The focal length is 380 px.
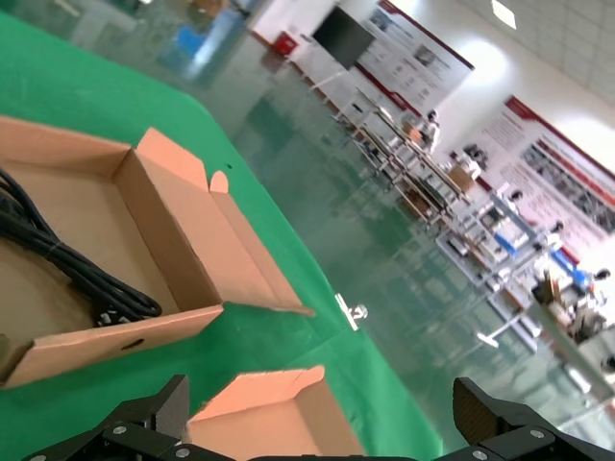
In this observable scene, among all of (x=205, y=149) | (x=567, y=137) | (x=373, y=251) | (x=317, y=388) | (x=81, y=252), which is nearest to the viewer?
(x=81, y=252)

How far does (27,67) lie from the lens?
0.526 metres

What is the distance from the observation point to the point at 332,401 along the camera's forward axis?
1.446 ft

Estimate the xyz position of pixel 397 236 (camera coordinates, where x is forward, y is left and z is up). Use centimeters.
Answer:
(388.4, -90.5, -4.5)

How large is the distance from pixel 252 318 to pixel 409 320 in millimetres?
2401

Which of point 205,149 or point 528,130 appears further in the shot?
point 528,130

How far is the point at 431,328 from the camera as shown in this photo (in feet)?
9.214

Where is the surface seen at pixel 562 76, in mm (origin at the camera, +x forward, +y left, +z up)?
(4799, -3265, 2014)

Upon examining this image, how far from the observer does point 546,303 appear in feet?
8.889

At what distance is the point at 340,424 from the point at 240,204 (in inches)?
15.76

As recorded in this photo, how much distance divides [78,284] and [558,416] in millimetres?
3905

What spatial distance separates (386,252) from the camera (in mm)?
3386

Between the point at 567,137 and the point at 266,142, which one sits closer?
the point at 266,142

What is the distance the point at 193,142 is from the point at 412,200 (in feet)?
15.537

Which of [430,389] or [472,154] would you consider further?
[472,154]

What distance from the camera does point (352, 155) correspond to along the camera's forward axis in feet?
16.928

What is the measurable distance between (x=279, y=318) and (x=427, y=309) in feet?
8.964

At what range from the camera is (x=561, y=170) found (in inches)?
183.27

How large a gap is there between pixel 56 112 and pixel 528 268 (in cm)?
490.2

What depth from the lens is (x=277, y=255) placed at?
633 mm

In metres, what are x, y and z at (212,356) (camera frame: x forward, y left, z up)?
(0.396, 0.102, -0.131)

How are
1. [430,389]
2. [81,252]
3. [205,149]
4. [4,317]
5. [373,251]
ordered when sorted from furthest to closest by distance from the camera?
[373,251] → [430,389] → [205,149] → [81,252] → [4,317]

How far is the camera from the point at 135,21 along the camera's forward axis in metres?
3.370
